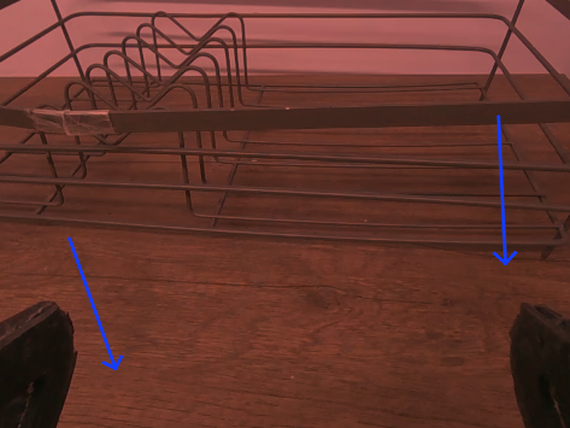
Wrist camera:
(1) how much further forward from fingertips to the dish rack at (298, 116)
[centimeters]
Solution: 11.2
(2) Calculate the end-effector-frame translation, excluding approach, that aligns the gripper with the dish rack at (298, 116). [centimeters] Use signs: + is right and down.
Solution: (0.3, -0.7)
